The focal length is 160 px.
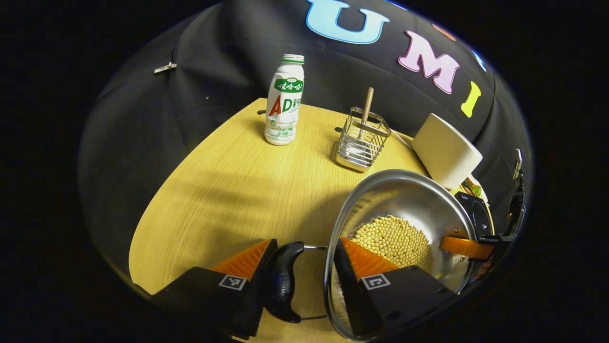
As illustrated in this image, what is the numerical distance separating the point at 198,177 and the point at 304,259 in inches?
7.57

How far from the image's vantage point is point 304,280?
0.127 meters

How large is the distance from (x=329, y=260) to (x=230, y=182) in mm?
172

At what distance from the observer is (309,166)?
26.5 centimetres

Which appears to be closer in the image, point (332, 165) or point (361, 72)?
point (332, 165)

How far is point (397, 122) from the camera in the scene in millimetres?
613

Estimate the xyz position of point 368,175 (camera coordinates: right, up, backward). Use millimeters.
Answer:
(119, -2, -290)

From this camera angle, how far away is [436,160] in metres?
0.317

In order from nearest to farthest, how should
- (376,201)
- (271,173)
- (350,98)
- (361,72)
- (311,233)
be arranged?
(311,233) → (376,201) → (271,173) → (361,72) → (350,98)

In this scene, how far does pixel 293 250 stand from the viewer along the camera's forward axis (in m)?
0.118

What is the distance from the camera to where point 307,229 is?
17.9 cm

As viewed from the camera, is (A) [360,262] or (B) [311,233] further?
(B) [311,233]

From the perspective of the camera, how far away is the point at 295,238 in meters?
0.165

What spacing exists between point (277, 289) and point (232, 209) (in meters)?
0.126

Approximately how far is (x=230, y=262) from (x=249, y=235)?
0.231 ft

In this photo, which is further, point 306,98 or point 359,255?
point 306,98

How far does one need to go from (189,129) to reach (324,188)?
608mm

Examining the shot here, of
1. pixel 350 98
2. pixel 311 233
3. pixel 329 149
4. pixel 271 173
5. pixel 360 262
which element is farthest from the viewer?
pixel 350 98

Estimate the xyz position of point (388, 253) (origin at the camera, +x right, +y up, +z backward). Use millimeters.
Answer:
(114, -125, -168)

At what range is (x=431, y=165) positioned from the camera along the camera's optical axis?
0.335 m

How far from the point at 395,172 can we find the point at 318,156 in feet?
0.490

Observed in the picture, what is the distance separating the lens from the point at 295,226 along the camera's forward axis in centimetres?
17.8

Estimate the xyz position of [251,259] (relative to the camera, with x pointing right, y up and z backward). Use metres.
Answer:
(-0.042, -0.073, -0.094)
